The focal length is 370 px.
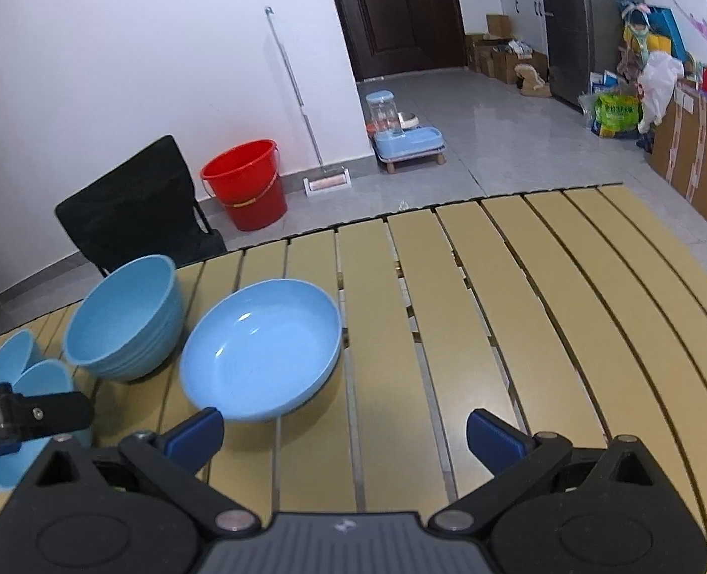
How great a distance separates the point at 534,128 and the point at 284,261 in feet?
6.362

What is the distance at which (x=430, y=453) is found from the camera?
22.5 centimetres

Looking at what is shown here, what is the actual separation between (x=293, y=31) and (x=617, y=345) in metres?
1.463

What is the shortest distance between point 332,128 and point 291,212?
0.400m

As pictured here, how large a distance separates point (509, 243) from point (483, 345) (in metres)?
0.136

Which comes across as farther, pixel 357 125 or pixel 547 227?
pixel 357 125

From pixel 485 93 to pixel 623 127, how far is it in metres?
1.141

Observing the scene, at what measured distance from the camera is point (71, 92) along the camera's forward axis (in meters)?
1.167

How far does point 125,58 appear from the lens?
113.6 cm

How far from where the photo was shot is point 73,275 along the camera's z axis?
178.1 centimetres

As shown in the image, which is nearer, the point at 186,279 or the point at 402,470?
the point at 402,470

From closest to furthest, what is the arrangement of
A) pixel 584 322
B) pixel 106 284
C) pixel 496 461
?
1. pixel 496 461
2. pixel 584 322
3. pixel 106 284

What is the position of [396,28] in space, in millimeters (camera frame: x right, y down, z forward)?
(419, -2504, 2929)

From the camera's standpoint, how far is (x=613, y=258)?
312mm

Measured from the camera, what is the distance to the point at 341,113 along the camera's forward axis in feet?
4.693

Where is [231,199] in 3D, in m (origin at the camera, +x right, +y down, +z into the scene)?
(-0.469, -0.345, 1.366)

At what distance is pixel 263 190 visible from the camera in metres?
1.385

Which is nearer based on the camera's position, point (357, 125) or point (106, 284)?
point (106, 284)

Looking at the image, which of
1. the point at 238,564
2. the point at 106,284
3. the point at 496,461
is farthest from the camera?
the point at 106,284

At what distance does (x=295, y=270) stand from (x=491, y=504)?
0.357m

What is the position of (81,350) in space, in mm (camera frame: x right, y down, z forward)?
(-287, 59, 312)

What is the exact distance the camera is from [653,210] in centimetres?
110.6

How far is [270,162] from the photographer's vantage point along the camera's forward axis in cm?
135.9
